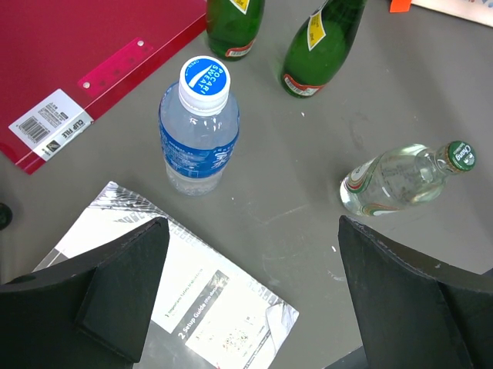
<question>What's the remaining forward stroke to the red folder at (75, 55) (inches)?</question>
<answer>11 inches.</answer>
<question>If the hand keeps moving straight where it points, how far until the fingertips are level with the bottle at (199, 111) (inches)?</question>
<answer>3 inches.</answer>
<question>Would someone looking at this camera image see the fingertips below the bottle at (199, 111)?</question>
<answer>Yes.</answer>
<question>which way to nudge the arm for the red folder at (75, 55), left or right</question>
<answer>Left.</answer>
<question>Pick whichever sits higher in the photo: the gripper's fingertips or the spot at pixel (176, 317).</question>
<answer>The gripper's fingertips.</answer>
